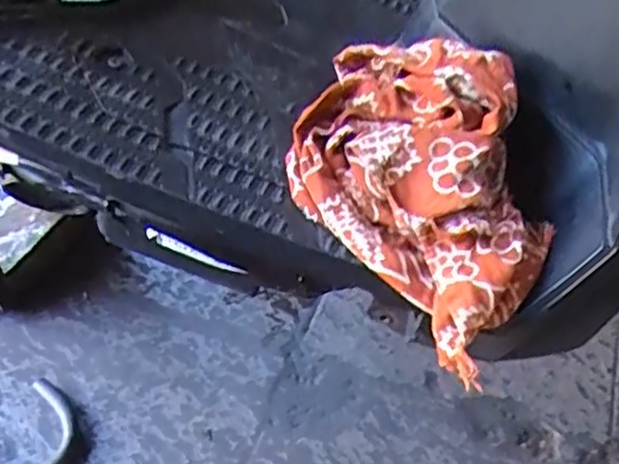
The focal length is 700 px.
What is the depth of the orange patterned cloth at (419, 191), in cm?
38.7
